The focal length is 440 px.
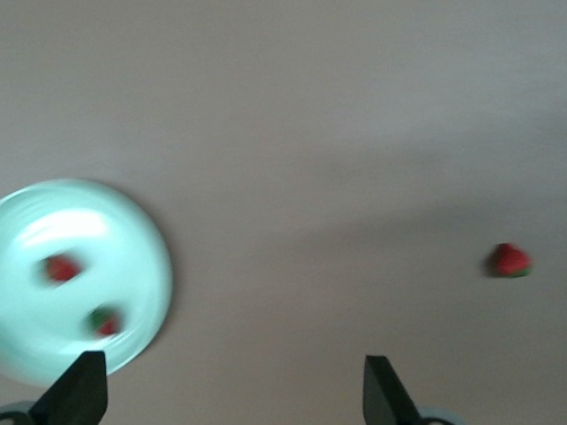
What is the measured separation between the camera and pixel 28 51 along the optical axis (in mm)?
412

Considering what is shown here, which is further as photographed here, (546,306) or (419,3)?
(546,306)

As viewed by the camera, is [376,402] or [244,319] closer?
[376,402]

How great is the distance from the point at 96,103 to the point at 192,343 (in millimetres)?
261

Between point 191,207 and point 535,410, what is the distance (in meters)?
0.44

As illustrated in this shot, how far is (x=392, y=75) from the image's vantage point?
0.45 metres

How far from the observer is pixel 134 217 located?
1.364 ft

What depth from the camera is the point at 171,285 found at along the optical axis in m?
0.44

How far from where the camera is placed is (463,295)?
1.552ft

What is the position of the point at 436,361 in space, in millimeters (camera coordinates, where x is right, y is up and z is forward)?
(165, -160, 477)

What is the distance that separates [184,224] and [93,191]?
0.09m

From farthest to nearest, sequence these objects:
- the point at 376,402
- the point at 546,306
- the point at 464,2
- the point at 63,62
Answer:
1. the point at 546,306
2. the point at 464,2
3. the point at 63,62
4. the point at 376,402

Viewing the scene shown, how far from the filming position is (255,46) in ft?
1.41

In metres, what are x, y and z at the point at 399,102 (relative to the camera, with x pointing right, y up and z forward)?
(0.117, 0.111, 0.448)

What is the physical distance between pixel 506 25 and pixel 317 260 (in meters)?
0.31

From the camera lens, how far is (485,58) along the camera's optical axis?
1.483 ft

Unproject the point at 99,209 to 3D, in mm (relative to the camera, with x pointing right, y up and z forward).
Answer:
(-180, 3, 420)

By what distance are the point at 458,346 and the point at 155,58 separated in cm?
43.4

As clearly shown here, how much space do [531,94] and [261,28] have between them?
285 mm

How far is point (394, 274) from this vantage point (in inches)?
18.28

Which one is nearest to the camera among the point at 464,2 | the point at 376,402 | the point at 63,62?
the point at 376,402

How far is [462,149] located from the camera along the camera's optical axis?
0.46 m

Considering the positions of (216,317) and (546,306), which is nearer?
(216,317)
